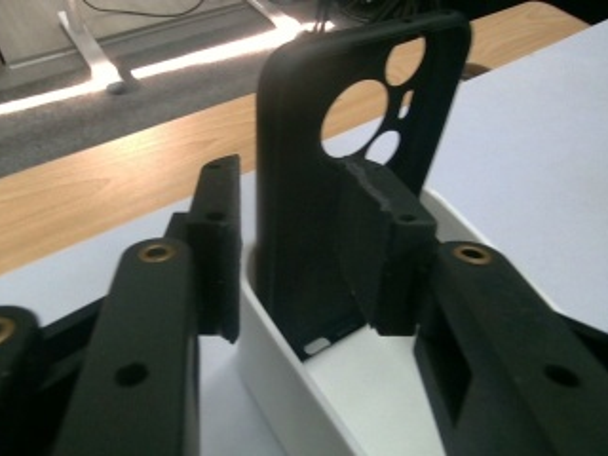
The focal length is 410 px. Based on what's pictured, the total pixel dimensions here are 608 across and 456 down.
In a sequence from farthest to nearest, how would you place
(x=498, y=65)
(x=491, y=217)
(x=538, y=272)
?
(x=498, y=65)
(x=491, y=217)
(x=538, y=272)

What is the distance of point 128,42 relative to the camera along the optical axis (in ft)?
4.913

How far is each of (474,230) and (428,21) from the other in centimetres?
8.3

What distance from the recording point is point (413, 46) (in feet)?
1.621

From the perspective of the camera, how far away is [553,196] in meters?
0.342

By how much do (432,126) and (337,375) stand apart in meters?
0.135

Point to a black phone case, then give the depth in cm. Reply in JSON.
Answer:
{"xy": [293, 228], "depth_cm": 15.0}

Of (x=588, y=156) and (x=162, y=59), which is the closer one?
(x=588, y=156)

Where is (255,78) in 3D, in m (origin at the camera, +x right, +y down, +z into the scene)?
(-0.179, -0.542, 1.487)

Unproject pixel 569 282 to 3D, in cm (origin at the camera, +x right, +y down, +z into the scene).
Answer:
(17.5, 3.6, 29.1)

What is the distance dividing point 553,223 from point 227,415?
0.891 feet

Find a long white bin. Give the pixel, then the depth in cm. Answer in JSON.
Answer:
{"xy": [280, 379], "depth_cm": 14.3}

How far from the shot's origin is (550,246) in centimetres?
30.8

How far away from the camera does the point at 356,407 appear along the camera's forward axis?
0.211 meters

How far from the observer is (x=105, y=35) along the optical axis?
150.0cm

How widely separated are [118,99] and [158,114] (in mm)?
153

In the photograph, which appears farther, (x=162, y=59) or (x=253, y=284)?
(x=162, y=59)

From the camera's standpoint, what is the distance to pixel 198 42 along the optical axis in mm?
1566

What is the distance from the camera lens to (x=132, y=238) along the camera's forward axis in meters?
0.249
